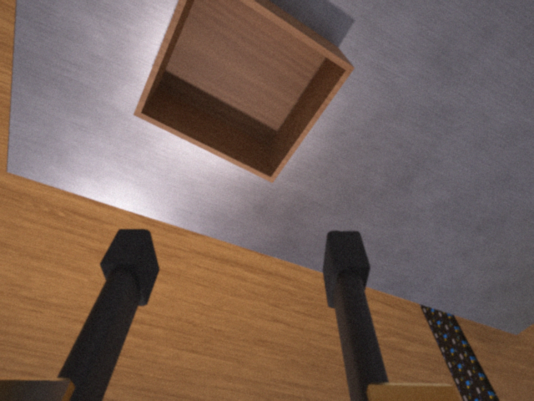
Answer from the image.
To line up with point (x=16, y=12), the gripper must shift left.
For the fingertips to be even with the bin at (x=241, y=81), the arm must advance 25.3cm.
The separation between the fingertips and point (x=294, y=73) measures 25.7cm.
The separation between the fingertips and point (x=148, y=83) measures 20.6cm.
